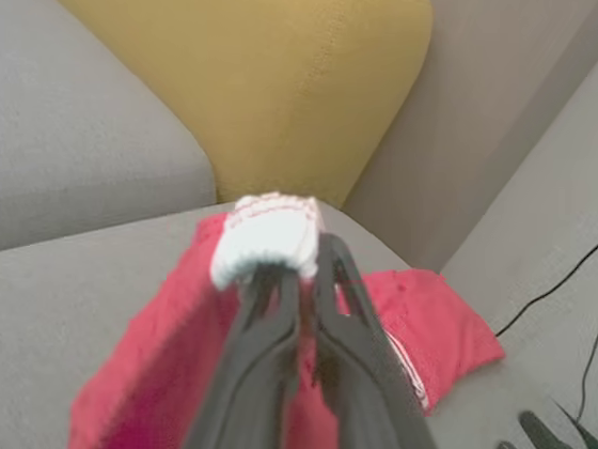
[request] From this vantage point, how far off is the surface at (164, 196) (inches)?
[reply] 29
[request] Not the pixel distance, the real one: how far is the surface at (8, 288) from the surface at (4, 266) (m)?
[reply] 0.03
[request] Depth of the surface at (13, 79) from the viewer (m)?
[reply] 0.70
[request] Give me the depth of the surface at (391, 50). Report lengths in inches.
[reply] 29
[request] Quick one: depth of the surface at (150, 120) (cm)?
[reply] 77
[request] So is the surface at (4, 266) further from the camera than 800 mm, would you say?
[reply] No
